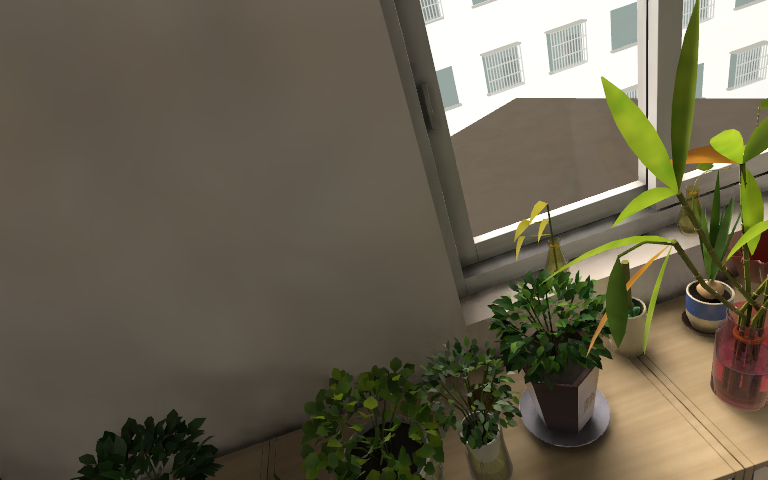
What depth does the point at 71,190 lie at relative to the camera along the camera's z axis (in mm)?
737

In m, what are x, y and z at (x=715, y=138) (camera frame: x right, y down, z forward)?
(0.417, -0.128, 0.558)

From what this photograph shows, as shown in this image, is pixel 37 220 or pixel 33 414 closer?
pixel 37 220

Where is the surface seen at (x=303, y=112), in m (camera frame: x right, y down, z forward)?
(-0.134, -0.213, 0.740)

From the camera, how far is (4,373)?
87.5 centimetres

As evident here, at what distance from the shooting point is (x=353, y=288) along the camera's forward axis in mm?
917

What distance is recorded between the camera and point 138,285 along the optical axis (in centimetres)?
83.5

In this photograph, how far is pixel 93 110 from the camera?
68.8 cm

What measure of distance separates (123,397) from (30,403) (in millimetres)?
177

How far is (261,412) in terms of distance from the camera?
1033 millimetres

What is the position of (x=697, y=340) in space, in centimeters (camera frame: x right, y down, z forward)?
(66.9, 21.4, 94.6)

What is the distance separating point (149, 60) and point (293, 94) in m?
0.216

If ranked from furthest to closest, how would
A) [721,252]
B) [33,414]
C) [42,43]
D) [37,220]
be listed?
[33,414], [721,252], [37,220], [42,43]

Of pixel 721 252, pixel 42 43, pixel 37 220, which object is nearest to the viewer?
pixel 42 43

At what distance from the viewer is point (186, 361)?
932mm

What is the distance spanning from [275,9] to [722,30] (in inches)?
601.86

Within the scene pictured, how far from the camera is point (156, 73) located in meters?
0.678

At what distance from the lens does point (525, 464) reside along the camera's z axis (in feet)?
2.728

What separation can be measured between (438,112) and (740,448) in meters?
0.807

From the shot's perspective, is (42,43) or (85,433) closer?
(42,43)

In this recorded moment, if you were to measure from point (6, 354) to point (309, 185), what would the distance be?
0.677 metres

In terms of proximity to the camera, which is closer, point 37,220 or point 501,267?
point 37,220

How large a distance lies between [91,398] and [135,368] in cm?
12.4
